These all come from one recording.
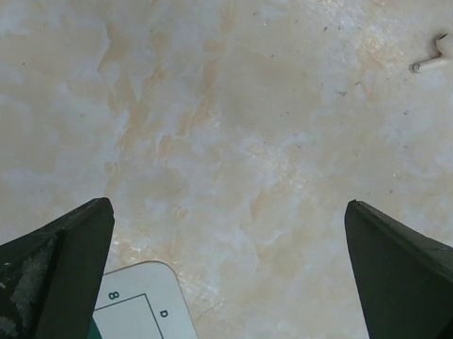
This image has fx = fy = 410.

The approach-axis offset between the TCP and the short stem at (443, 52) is 13.0 centimeters.
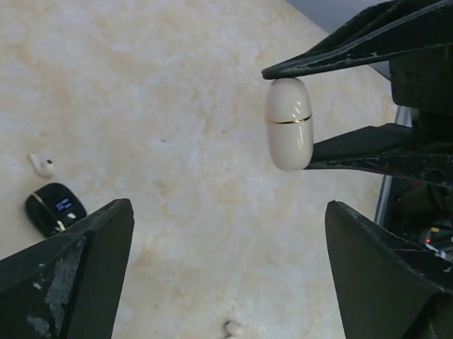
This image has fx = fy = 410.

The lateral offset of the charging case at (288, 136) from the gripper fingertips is 2.9 centimeters right.
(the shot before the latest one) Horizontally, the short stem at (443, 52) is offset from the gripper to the right.
